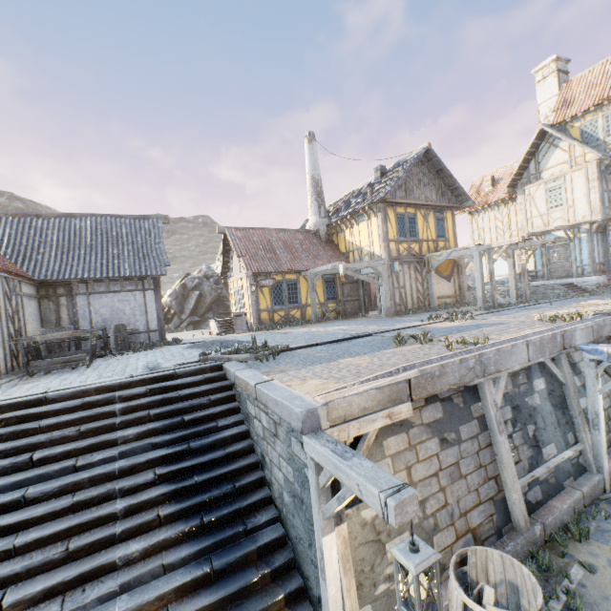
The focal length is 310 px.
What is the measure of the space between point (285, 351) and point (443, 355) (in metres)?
4.12

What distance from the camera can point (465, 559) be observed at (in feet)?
15.1

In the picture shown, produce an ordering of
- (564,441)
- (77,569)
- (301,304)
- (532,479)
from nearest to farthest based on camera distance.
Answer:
1. (77,569)
2. (532,479)
3. (564,441)
4. (301,304)

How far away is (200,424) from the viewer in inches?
236

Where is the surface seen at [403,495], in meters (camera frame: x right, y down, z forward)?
(0.76, 1.49, 2.38)

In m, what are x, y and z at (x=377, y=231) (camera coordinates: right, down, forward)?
(3.79, -3.89, 16.08)

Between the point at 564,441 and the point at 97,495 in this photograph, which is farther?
the point at 564,441

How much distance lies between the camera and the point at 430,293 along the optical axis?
1695 cm

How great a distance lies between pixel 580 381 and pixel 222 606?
8357 mm

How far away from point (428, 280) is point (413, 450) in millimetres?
13900

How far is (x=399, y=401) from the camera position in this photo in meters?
4.40

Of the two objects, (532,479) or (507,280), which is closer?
(532,479)

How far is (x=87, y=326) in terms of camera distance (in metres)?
12.1

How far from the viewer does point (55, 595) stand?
12.3 ft

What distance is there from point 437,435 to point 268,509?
9.74 feet

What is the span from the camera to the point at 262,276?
15.5 m

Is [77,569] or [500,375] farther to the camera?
[500,375]

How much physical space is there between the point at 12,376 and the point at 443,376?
34.0 feet

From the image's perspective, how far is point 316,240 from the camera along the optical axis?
63.2 feet

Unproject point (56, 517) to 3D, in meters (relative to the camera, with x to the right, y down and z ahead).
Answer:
(-3.56, 3.04, 4.37)

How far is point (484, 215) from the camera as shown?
76.1 feet

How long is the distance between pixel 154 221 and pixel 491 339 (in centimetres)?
1466

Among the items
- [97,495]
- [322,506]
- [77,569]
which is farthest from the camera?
[97,495]
